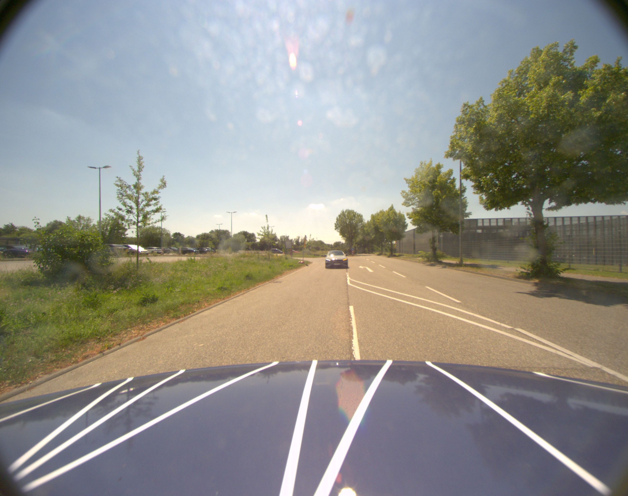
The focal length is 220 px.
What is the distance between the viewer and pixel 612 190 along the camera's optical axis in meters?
7.08

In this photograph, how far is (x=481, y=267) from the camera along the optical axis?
16013mm

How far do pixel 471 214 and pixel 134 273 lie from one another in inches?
893

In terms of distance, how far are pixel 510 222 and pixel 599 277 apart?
133 feet

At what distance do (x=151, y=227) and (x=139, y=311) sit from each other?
13.3ft

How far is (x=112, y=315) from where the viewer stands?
16.4ft

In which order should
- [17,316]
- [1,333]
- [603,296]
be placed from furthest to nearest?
[603,296], [17,316], [1,333]

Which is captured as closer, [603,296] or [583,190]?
[603,296]

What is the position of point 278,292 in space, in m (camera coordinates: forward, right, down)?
(8.79, -1.44, 1.66)

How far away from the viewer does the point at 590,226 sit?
40.6 metres

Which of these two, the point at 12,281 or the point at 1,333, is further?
the point at 12,281

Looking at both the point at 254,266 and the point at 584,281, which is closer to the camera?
the point at 584,281

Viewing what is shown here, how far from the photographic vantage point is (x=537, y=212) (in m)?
8.77

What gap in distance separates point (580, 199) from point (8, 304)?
16.5 metres

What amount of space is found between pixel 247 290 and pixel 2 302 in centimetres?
588

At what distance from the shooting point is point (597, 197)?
737 centimetres

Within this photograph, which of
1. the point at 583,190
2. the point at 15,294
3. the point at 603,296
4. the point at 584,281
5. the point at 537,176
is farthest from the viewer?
the point at 584,281

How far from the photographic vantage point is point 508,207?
10.2m

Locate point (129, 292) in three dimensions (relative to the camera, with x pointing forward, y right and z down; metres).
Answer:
(6.59, -5.56, 1.25)

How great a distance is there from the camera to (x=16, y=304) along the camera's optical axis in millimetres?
5045

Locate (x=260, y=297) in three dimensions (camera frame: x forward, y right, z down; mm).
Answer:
(8000, -2003, 1691)

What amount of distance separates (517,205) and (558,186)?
256cm

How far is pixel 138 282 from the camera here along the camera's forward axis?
7.26m
